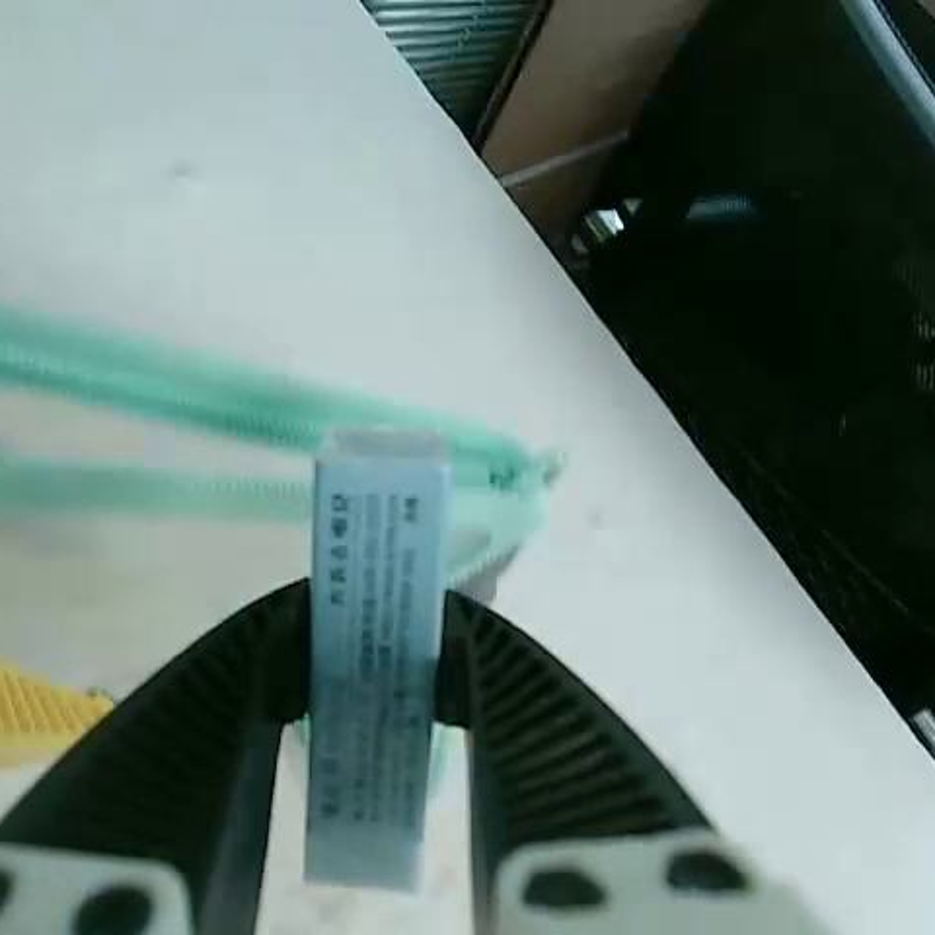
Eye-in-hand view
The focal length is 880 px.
- How wide must the gripper open to fit around the small white stationery stick seen at (378, 528)?
- About 1.7 centimetres
